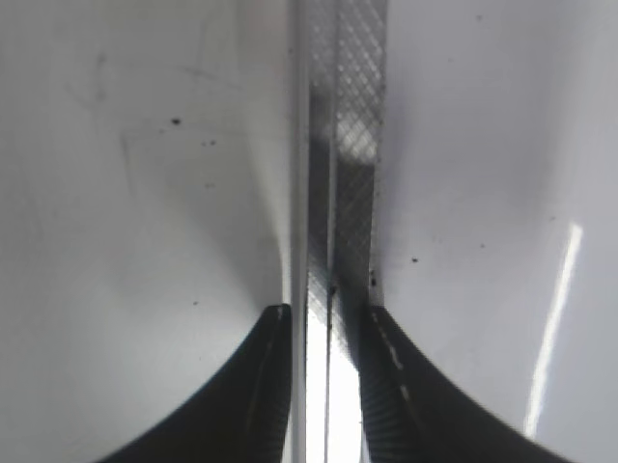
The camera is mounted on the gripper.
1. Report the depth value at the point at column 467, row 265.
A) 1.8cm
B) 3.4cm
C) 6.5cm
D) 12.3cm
D
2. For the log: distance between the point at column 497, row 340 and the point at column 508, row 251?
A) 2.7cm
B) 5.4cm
A
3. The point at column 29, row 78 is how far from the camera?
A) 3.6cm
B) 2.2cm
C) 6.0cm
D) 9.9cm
D
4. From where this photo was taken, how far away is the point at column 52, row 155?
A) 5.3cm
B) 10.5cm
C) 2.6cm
B
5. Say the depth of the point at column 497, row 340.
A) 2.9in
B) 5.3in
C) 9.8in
B
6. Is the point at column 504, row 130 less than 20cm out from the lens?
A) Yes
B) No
A
